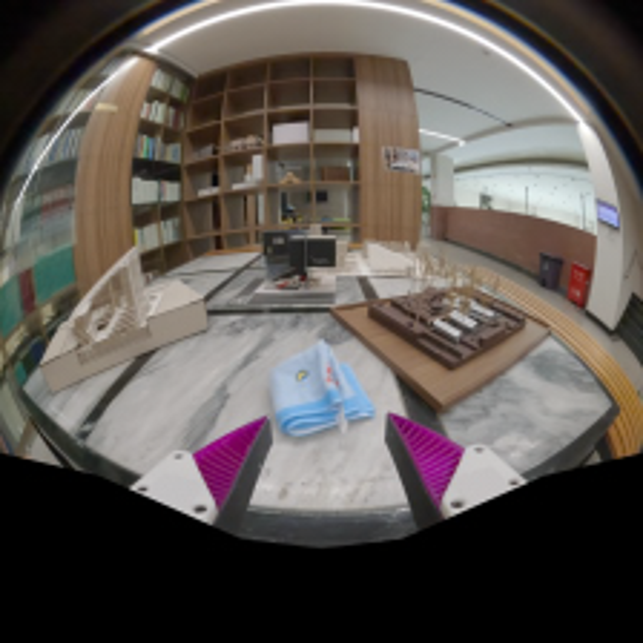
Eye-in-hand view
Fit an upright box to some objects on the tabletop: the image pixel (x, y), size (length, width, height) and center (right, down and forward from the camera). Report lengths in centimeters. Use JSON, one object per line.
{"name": "folded blue cloth", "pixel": [311, 391], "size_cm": [13.9, 11.2, 7.6], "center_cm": [-0.3, 9.8, 36.0]}

